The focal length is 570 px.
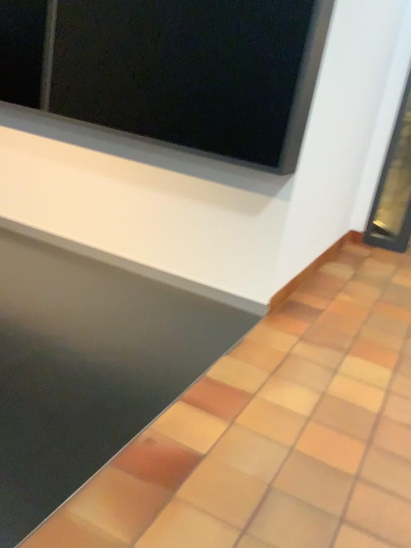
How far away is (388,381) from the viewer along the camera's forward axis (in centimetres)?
294

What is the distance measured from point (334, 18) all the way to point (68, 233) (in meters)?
2.07

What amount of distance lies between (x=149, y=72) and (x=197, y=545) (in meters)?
2.28

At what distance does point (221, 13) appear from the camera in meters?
2.75

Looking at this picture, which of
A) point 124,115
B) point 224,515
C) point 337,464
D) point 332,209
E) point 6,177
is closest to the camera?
point 224,515

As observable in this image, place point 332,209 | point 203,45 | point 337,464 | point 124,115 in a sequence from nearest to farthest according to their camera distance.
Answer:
point 337,464, point 203,45, point 124,115, point 332,209

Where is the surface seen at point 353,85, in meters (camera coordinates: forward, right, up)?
(4.05, 1.06, 1.34)

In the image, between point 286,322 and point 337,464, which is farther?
point 286,322

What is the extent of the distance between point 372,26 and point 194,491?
3.40m

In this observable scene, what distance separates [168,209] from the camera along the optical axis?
340 cm

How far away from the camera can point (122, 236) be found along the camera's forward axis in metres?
3.58

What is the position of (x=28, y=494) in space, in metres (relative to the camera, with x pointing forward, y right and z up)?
(1.78, -0.54, -0.68)

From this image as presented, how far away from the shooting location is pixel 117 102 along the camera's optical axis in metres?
3.12

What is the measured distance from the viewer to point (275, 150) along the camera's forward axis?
2.79m

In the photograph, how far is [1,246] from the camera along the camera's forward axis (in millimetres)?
3793

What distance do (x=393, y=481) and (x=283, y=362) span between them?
88 centimetres

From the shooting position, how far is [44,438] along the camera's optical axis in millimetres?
2046

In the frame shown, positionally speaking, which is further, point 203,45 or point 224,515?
point 203,45

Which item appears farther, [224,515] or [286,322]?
[286,322]

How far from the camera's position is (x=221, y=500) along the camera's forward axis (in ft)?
6.28

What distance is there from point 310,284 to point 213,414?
199 cm

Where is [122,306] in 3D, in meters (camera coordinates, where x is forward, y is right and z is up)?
(3.26, -0.47, -0.18)

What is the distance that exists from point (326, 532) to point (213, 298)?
175 cm
